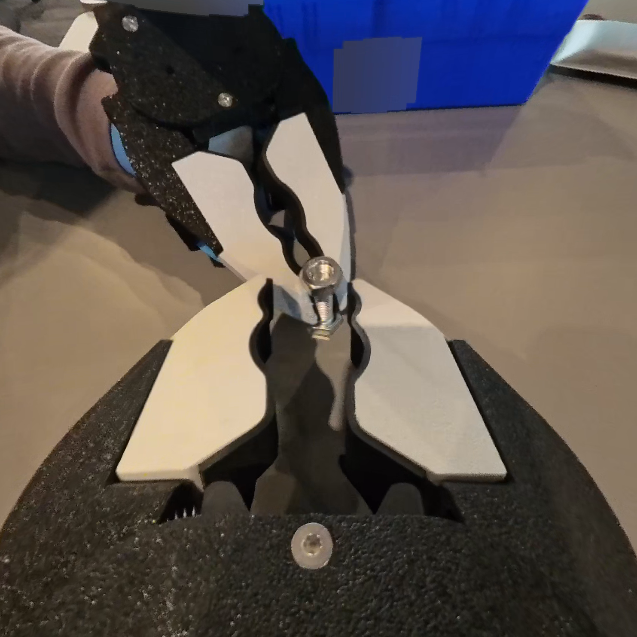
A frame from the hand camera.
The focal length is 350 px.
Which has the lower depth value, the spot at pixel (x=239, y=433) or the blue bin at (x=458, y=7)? the spot at pixel (x=239, y=433)
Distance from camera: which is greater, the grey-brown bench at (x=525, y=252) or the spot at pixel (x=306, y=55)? the spot at pixel (x=306, y=55)
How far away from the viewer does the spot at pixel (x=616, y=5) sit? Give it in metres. 0.393 metres
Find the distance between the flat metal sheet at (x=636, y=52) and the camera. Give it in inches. 11.8 inches
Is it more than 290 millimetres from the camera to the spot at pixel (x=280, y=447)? no
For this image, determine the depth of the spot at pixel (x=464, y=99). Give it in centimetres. 28.2 centimetres
